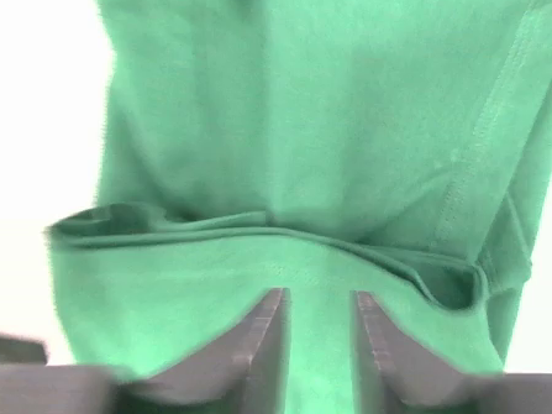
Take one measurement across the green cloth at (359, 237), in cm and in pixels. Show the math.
Actual size ≈ 23.6 cm
Opposite edges: (98, 199), (529, 262)
Apparent size = √((529 − 98)² + (262 − 199)²) = 436 px
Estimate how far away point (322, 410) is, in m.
0.26
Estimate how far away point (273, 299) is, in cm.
13.5
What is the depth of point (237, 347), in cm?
9.6
